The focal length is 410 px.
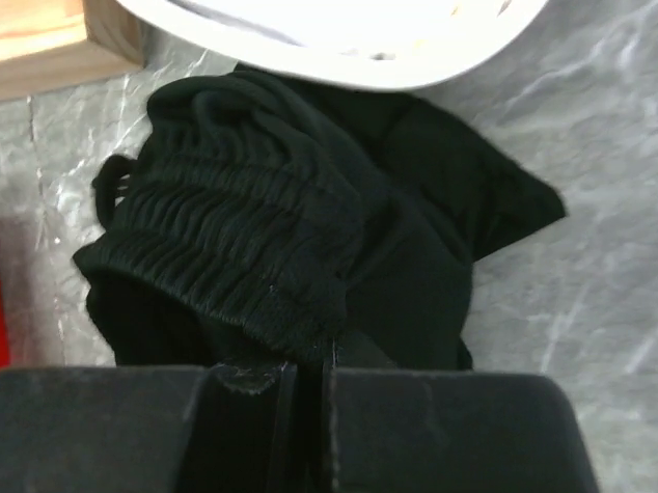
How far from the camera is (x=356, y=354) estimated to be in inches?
3.31

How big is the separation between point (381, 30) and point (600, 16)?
135 mm

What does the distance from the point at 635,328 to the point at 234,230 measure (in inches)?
9.78

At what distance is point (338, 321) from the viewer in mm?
106

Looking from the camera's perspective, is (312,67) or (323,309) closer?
(323,309)

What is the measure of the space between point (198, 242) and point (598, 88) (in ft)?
0.799

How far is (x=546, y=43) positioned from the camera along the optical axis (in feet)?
0.773

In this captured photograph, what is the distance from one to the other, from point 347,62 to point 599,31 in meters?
0.162

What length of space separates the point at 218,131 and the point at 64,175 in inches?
10.42

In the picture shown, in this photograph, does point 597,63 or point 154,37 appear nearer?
point 597,63

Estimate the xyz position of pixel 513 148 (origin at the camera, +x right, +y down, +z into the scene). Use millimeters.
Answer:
(112, -59, 244)

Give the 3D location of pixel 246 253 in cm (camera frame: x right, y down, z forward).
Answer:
(-2.1, 0.2, 10.7)

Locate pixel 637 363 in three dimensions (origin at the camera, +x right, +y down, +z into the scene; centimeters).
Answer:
(18.4, 7.0, 23.7)

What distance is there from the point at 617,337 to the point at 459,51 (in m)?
0.194

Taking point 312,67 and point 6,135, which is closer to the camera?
point 312,67

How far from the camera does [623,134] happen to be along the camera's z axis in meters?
0.230

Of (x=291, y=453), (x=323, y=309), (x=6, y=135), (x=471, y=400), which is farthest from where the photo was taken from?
(x=6, y=135)

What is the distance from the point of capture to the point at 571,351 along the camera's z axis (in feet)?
0.803

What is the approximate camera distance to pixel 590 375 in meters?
0.243

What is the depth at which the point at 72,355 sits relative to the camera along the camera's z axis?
1.098ft

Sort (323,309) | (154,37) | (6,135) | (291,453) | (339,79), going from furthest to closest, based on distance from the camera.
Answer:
(6,135)
(154,37)
(339,79)
(323,309)
(291,453)

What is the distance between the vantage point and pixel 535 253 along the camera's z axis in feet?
0.806

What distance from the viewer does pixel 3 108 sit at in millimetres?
332
